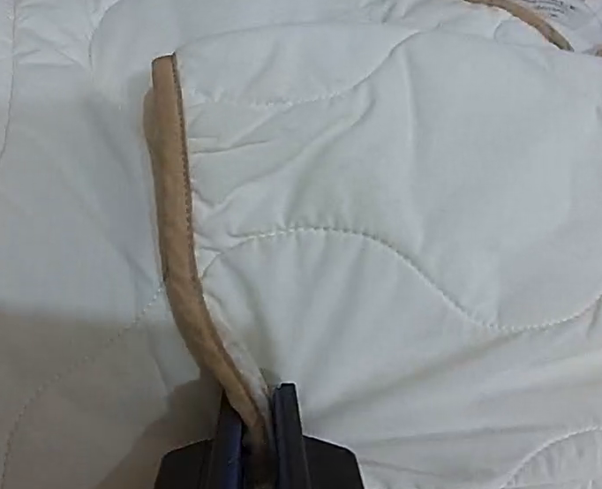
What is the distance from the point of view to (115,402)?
0.120 meters

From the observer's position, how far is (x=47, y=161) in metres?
0.152

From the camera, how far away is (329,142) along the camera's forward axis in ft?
0.503

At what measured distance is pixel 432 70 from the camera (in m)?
0.171

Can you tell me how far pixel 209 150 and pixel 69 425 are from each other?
8.1 centimetres

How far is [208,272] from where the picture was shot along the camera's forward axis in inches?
5.16

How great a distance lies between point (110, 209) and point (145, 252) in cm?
1.8

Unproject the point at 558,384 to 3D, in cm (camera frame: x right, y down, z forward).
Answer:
(7.1, 3.7, 13.3)

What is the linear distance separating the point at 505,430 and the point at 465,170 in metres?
0.076

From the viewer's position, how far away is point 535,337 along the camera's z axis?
0.450 ft

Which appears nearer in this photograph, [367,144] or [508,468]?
[508,468]

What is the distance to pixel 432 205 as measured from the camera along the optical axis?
0.491 feet

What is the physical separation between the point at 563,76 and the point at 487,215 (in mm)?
81

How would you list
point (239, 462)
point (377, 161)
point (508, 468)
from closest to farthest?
point (239, 462) < point (508, 468) < point (377, 161)

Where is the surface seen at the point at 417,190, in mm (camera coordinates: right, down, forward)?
(33, -15, 151)

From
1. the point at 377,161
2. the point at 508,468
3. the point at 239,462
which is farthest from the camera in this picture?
the point at 377,161

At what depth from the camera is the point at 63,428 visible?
0.376 feet

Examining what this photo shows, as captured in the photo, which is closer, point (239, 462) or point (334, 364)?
point (239, 462)

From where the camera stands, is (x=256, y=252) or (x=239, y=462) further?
(x=256, y=252)

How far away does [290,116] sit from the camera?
0.155 metres

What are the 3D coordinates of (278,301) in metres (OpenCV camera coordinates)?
(-0.005, 0.014, 0.130)

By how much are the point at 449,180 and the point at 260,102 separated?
0.060 meters

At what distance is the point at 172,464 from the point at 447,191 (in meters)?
0.106
